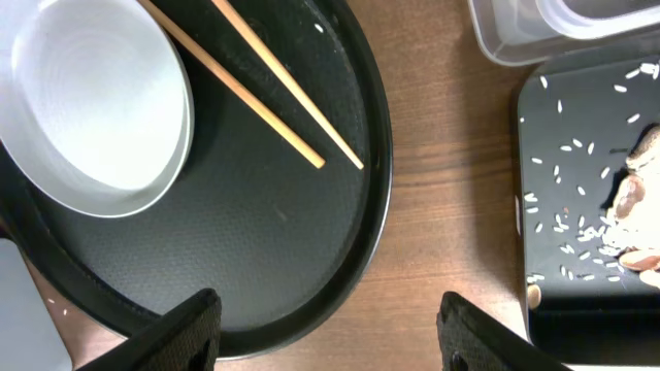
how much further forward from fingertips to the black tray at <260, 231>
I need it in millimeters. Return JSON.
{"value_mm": 162}

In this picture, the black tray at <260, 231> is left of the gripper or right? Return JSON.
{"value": "left"}

